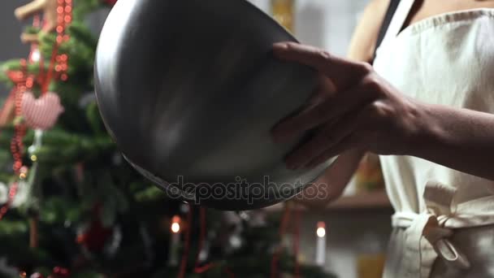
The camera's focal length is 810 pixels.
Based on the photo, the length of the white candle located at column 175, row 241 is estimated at 0.1 meters.
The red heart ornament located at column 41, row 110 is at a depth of 1.5 meters.
